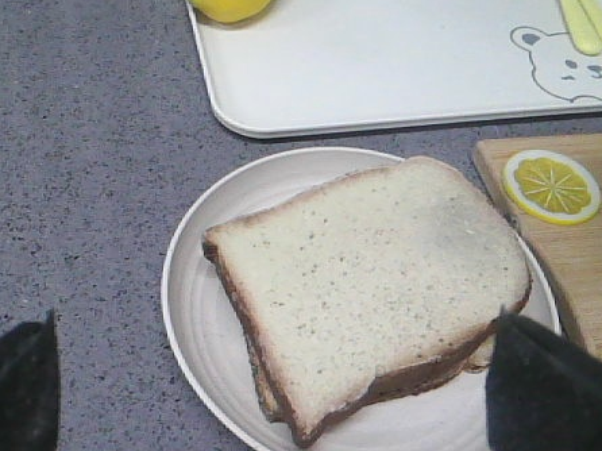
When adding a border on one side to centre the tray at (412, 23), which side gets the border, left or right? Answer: right
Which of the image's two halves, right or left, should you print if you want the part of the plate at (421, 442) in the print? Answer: right
